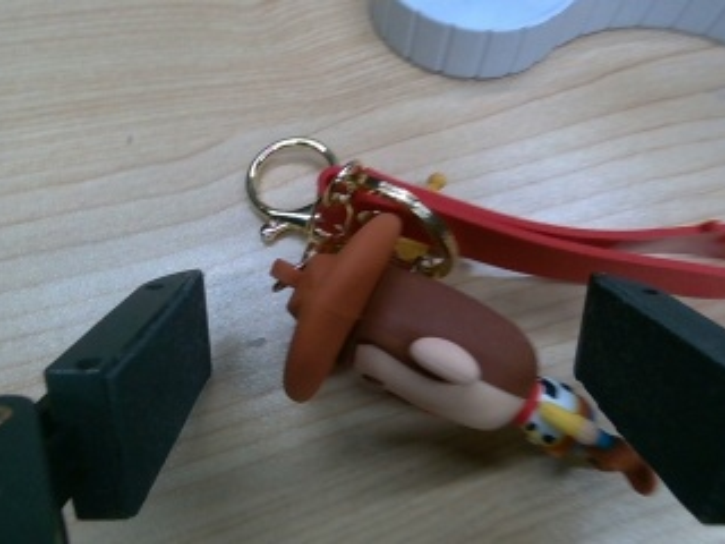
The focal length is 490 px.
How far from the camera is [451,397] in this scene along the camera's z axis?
80 millimetres

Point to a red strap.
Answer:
(646,252)

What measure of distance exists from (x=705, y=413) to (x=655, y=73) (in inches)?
4.76

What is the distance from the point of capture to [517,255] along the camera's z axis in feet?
0.334

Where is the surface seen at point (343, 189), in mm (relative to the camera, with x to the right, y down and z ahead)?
(-4, -16, 93)

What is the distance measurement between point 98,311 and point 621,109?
5.80 inches

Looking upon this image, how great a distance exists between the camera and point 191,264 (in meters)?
0.113

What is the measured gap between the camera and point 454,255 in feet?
0.302

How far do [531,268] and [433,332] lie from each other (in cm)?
3.7

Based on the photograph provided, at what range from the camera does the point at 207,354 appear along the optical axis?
0.330 ft

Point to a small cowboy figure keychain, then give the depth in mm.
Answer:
[411,334], 79 mm

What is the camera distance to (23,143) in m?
0.122

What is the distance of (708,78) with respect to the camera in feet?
0.487

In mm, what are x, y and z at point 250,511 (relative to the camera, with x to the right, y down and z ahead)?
(-22, 46, 93)

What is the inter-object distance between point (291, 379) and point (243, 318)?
0.034 meters

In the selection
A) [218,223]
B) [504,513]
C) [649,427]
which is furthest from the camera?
[218,223]

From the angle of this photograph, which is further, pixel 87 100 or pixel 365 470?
pixel 87 100

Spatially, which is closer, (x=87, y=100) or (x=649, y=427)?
(x=649, y=427)

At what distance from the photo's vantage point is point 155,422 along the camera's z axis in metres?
0.070
